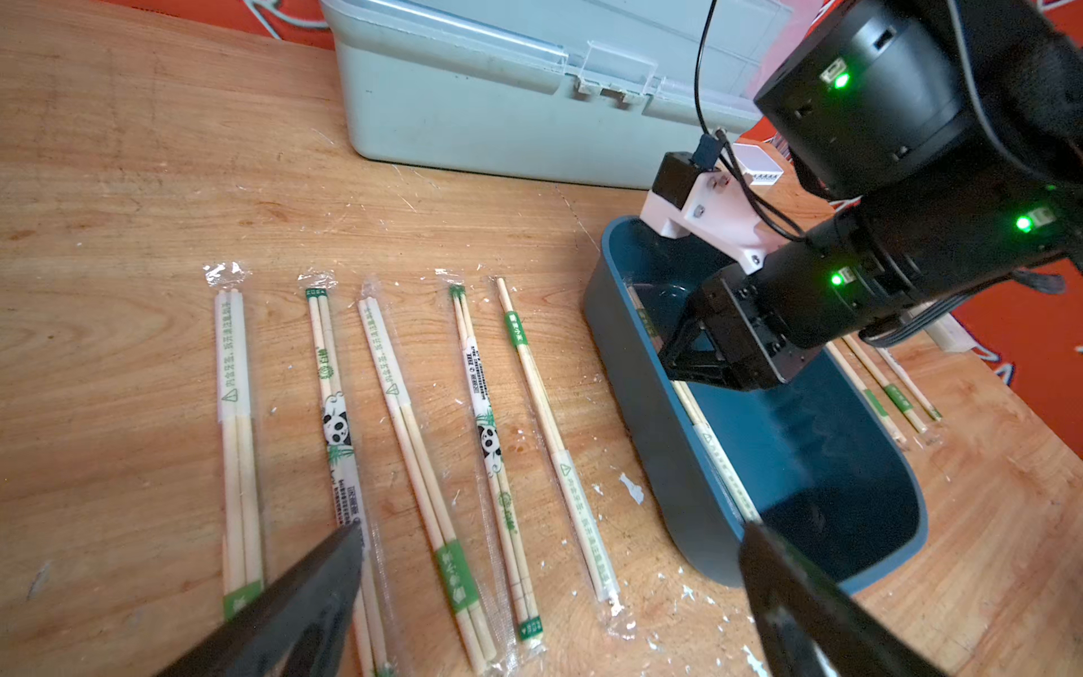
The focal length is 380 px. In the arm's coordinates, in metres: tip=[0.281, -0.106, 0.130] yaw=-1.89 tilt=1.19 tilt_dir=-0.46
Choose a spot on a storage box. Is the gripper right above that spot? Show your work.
Storage box: at (686, 486)
Spot straight below the gripper: (470, 599)
Error right in the picture: about 0.101 m
Error up in the picture: about 0.045 m
Picture right, in the arm's axes = (cos(yaw), sin(yaw)) = (cos(-1.89), sin(-1.89)) = (-0.314, -0.949)
Picture up, in the arm's axes = (-sin(yaw), cos(yaw)) = (0.949, -0.314)
Move = error right * picture right + error up * picture up = 0.101 * (-0.314, -0.949) + 0.045 * (0.949, -0.314) = (0.011, -0.110) m
New position = tip + move = (0.281, -0.106) + (0.011, -0.110) = (0.292, -0.216) m
Distance to move = sqrt(0.011^2 + (-0.110)^2) = 0.111 m
Lined up (within 0.02 m)? 0.111 >= 0.02, so no
